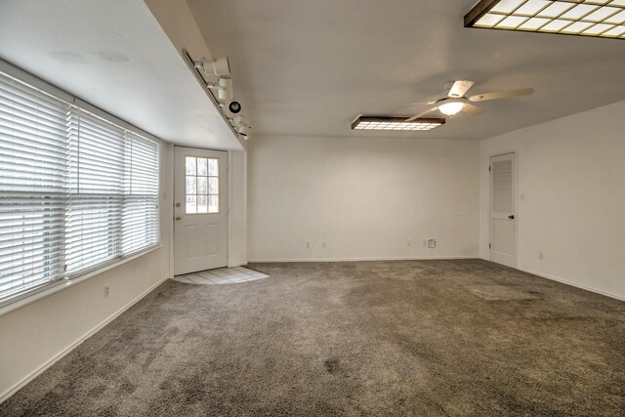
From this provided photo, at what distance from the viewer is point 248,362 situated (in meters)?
2.16

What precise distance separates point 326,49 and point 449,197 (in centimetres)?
463

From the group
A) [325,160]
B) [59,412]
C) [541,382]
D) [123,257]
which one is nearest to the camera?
[59,412]

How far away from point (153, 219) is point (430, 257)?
5.12m

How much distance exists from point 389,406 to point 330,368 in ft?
1.65

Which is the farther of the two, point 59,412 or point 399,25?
point 399,25

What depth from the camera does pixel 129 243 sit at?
3.33 metres

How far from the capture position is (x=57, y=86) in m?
2.19

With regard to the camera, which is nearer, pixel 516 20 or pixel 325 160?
pixel 516 20

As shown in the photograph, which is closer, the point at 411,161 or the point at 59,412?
the point at 59,412

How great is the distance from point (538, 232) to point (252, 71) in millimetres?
5044

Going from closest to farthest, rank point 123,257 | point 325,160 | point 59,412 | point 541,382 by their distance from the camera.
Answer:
point 59,412
point 541,382
point 123,257
point 325,160

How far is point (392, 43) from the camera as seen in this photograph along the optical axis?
227 cm

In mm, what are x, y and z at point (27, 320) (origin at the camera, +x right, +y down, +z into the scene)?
(-1949, 769, 1941)

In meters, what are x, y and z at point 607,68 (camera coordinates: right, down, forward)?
(2.83, -1.34, 2.72)

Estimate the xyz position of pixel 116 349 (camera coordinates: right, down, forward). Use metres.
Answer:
(-1.62, 1.17, 2.35)

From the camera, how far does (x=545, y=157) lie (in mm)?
4562

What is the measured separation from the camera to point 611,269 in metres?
3.70

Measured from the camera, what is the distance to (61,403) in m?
1.72

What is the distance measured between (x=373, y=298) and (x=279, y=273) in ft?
5.68

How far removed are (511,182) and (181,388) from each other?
590cm

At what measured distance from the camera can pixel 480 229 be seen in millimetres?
5969

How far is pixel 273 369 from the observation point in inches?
81.7
